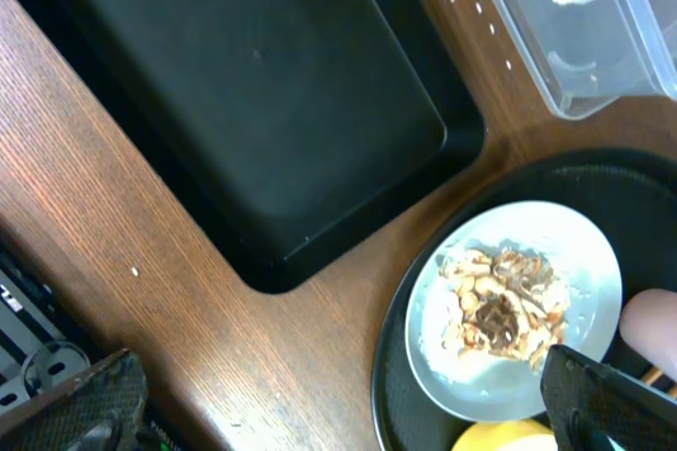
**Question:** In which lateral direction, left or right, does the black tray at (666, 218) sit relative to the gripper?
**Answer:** Right.

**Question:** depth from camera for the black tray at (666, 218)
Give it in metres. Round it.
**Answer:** About 0.36 m.

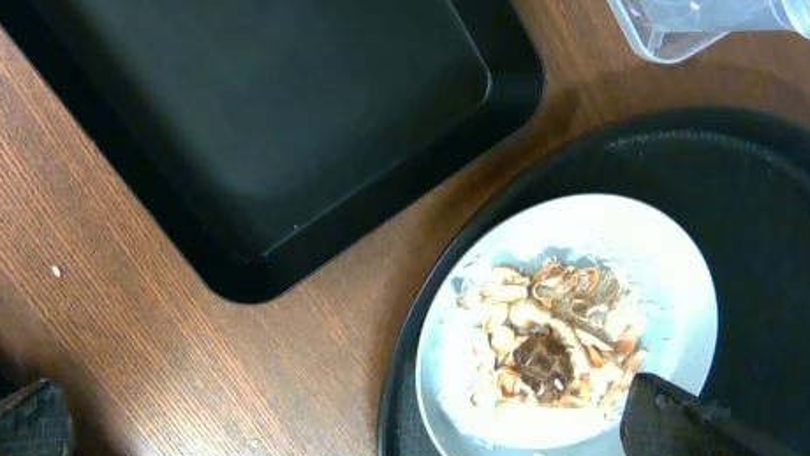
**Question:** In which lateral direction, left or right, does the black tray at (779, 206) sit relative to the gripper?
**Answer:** Right.

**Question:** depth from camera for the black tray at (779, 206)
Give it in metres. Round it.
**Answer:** About 0.35 m.

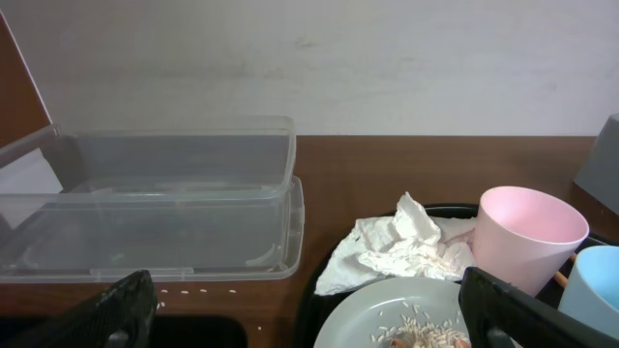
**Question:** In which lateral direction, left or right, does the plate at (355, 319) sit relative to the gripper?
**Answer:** Right.

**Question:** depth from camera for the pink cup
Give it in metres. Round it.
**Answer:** About 0.27 m.

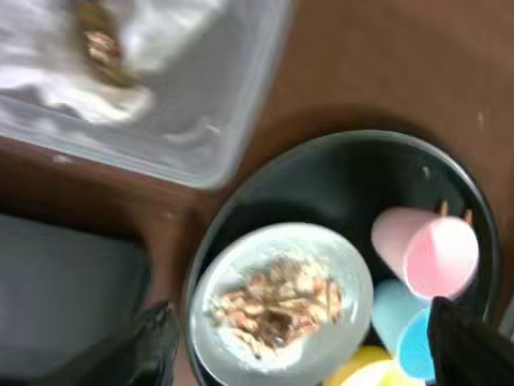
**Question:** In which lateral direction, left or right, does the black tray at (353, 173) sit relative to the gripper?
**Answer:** Right.

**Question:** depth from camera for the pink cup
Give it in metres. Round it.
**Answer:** About 0.30 m.

